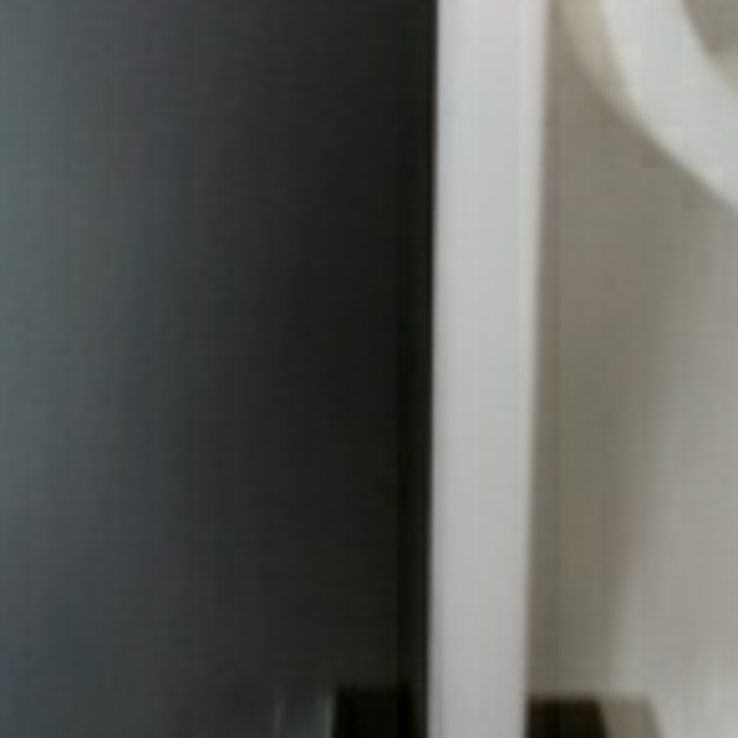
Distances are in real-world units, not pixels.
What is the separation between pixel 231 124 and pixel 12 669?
0.179 ft

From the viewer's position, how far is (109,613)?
0.113m

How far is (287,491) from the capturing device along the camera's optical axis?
0.107 m

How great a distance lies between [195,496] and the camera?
0.109 meters

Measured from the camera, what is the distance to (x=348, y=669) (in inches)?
4.33

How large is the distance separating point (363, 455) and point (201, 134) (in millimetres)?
31

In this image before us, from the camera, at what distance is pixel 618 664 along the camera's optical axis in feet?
0.280

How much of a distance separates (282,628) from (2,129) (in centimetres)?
5.1

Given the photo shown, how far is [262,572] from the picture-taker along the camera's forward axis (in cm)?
10.9

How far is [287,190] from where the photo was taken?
10.1 centimetres

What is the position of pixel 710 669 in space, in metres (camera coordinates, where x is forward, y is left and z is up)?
(0.086, -0.037, -0.018)

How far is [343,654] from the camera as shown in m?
0.110

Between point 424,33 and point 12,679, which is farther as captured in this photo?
point 12,679

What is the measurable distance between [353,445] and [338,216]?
0.017 meters

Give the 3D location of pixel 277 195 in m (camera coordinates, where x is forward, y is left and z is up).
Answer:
(0.101, 0.012, 0.012)

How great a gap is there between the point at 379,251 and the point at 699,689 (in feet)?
0.153

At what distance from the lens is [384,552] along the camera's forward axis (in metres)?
0.107

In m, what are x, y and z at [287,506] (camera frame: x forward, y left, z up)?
(0.107, 0.011, -0.010)
